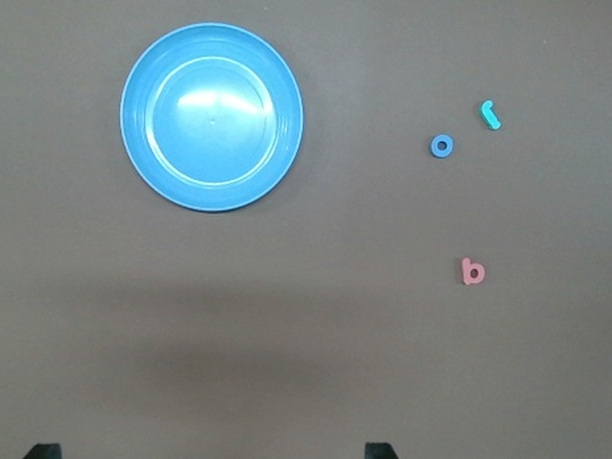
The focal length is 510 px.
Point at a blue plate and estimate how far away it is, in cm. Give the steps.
Location: (212, 101)
Edges: (211, 23), (211, 210)
Apparent size = 210 − 23 = 187 px
Real size ≈ 19.8 cm
Distance from the camera = focal length × real size ÷ apparent size = 510 × 19.8 ÷ 187 = 54.0 cm
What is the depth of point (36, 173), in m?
0.584
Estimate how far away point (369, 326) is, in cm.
61.6
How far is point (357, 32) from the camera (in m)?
0.558
